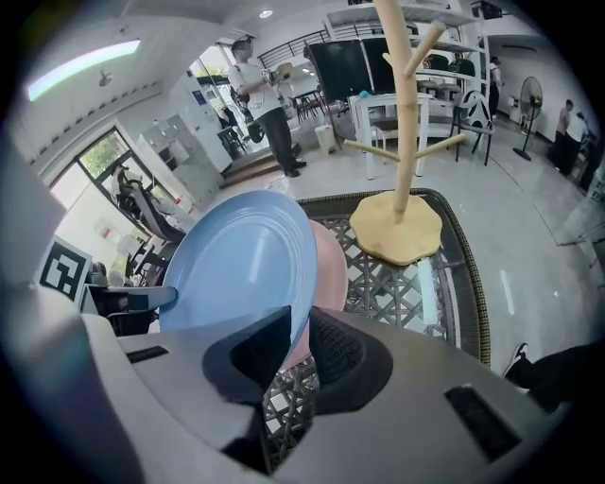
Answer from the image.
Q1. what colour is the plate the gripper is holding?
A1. the plate in the gripper is light blue.

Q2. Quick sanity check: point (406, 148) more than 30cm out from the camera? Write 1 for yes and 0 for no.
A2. 0

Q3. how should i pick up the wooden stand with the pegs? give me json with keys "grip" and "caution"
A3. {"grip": "hold it around the upright post, between the pegs", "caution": "keep it upright and don't knock the pegs against anything"}

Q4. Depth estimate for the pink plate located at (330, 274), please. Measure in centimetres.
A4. 18.7cm

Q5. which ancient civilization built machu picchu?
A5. machu picchu was built by the inca.

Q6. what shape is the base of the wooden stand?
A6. the base is a flat slab with several sides, roughly like a polygon.

